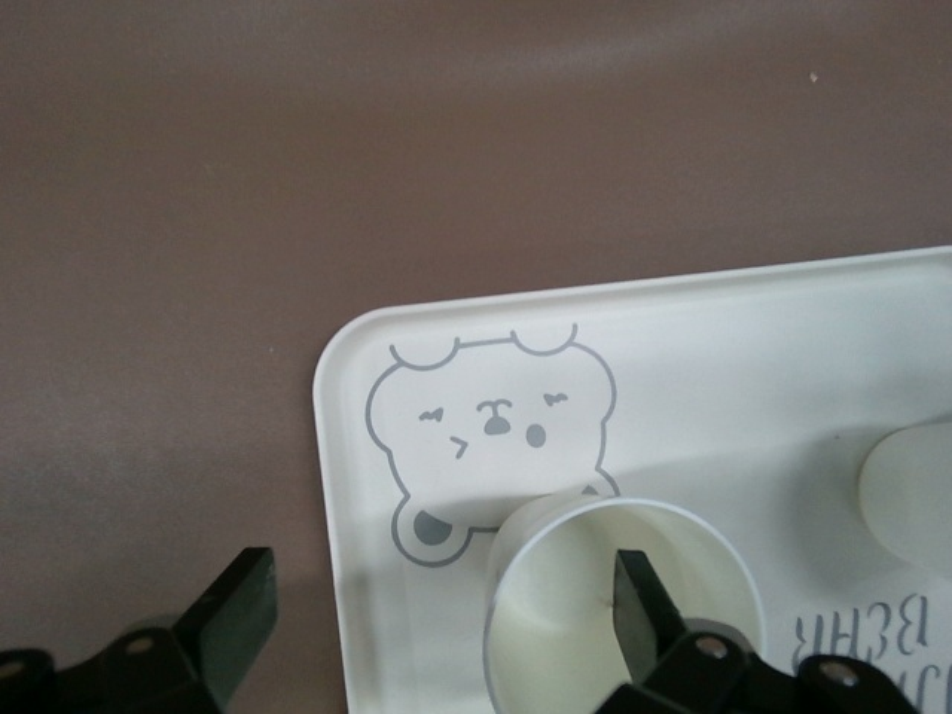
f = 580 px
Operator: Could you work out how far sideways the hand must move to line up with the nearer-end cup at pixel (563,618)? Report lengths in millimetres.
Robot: Roughly 43 mm right.
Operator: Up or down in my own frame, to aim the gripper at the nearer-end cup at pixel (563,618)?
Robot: You'd move down.
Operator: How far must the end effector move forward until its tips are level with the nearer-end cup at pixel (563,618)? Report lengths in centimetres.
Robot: 6 cm along the approach axis.
